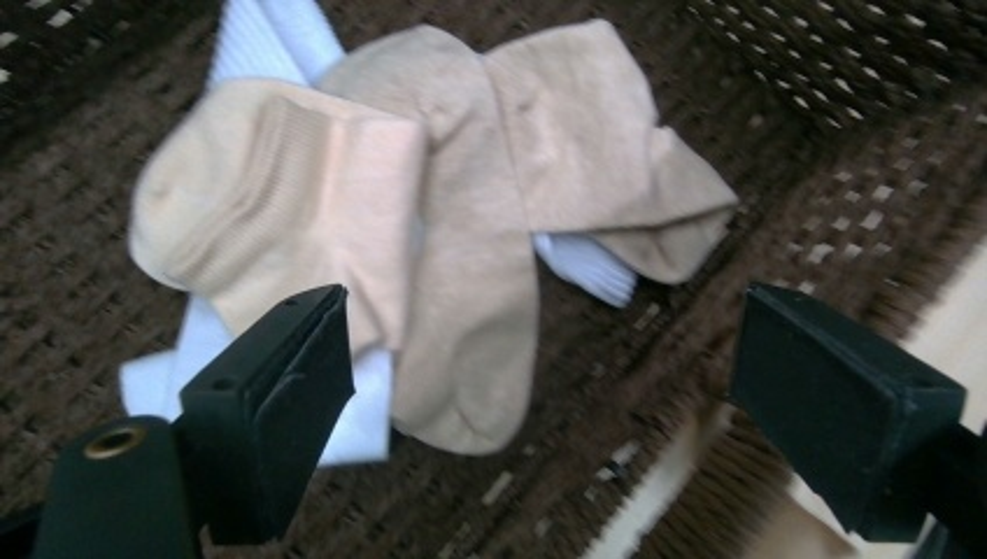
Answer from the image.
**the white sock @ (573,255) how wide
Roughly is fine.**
Approx. 2 centimeters.

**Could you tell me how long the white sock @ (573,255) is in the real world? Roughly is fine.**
Approx. 5 centimeters.

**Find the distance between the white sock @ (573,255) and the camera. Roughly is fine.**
Approx. 21 centimeters.

